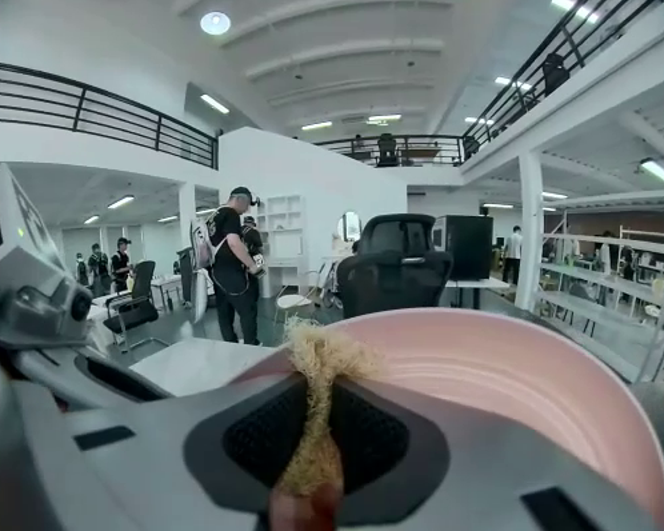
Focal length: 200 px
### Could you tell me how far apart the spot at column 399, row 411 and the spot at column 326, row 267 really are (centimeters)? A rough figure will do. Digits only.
355

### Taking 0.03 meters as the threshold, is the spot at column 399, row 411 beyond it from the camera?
yes

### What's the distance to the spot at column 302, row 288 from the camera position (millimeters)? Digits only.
3577

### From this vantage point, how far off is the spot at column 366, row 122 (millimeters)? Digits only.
5260

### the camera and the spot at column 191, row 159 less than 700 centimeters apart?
yes

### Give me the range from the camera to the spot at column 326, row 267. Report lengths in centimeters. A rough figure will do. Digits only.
361

